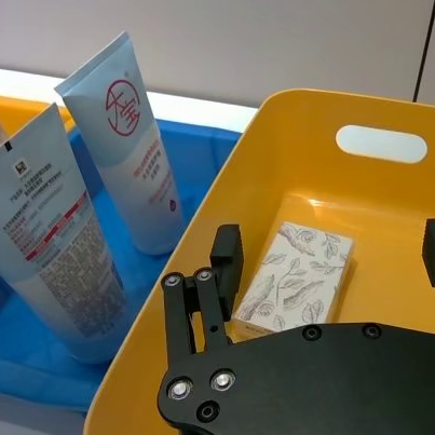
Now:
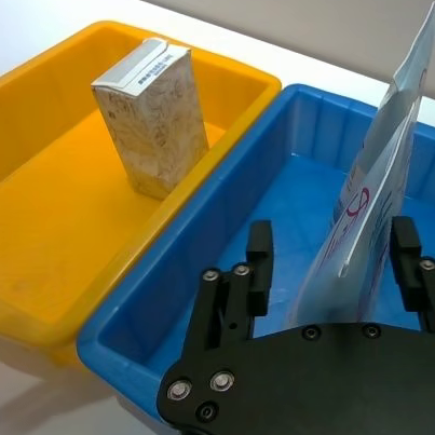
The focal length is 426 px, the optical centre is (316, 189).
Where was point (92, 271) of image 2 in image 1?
out of view
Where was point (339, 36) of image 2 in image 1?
[165, 70]
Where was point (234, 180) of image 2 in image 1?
hidden
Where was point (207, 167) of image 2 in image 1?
hidden
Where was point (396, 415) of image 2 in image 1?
on the gripper
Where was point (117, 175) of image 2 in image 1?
out of view
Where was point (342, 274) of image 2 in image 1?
out of view
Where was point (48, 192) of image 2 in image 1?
out of view
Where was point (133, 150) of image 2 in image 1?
out of view
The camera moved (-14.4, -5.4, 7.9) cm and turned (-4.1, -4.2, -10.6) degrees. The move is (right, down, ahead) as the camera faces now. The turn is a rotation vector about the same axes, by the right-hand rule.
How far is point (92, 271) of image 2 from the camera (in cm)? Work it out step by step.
Same point in image 1: out of view, so can't triangulate
Estimated depth ≈ 28.3 cm
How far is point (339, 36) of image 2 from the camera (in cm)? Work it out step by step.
Same point in image 1: (165, 70)
Lens distortion: small
Without the rotation = (165, 70) rotated by (4.1, 4.2, 10.6) degrees = (223, 16)
Shift in x = 223 − 339 = -116 px
Pixels from centre = 223 − 316 = -93 px
Depth = (focal length × move right − pixels from centre × move ahead) / shift = (426 × (-14.4) − (-93) × 7.9) / (-116) = (-6134.4 − (-734.7)) / (-116) = -5399.7 / (-116) = 46.5 cm
